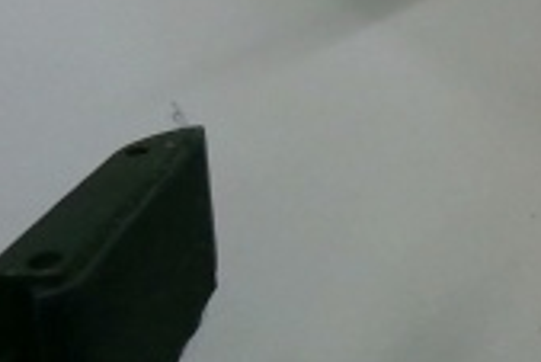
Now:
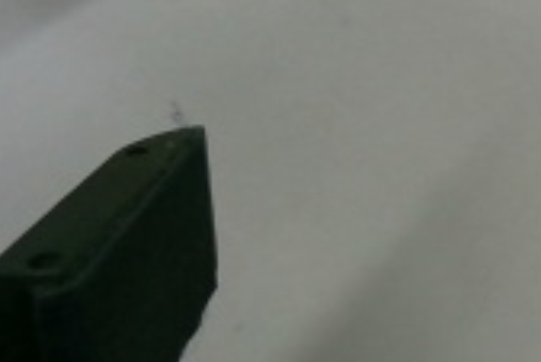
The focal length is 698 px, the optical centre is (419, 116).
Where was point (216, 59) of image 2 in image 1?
[496, 65]
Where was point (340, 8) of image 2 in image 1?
out of view
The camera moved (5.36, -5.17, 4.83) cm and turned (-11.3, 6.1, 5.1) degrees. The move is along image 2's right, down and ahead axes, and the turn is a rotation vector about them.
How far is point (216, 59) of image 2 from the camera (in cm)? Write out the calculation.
In image 1: (496, 65)
Lens distortion: small
Corrected for the turn = (496, 65) rotated by (11.3, -6.1, -5.1) degrees = (411, -80)
Shift in x = 411 - 216 = 195 px
Pixels from centre = 411 - 419 = -8 px
Depth = (focal length · move right - pixels from centre · move ahead) / shift = (698 · 5.36 - (-8) · 4.83) / 195 = (3741.28 - (-38.64)) / 195 = 3779.92 / 195 = 19.4 cm
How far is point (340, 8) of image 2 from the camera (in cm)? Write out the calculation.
In image 1: out of view, so can't triangulate
Depth by eye ≈ 21.0 cm
